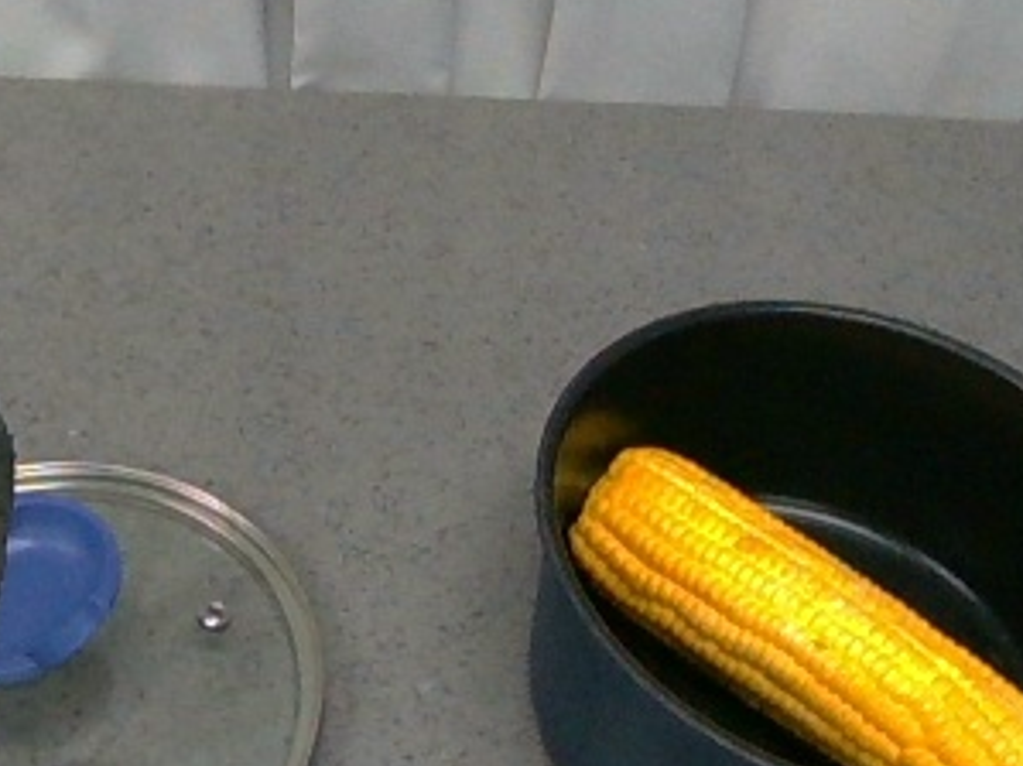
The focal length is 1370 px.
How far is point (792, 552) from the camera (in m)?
0.38
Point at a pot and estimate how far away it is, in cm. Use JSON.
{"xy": [874, 429], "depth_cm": 44.0}
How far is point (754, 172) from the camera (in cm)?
65.9
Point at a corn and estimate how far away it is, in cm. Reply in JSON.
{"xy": [737, 589], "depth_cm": 36.5}
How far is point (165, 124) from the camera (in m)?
0.66
